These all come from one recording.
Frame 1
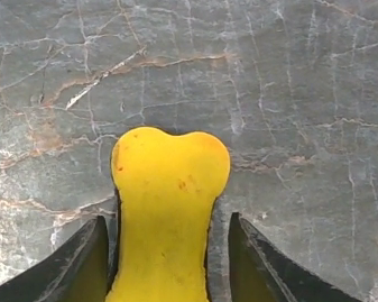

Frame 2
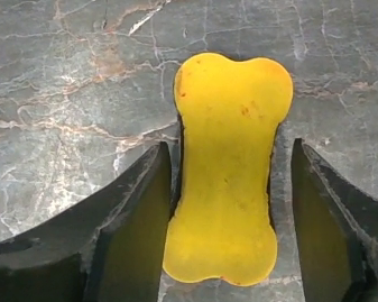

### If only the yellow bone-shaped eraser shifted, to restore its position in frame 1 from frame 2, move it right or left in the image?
Left.

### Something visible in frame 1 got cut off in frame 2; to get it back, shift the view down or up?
Up.

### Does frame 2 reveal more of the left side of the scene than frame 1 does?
Yes.

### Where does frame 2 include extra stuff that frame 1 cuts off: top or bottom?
Bottom.

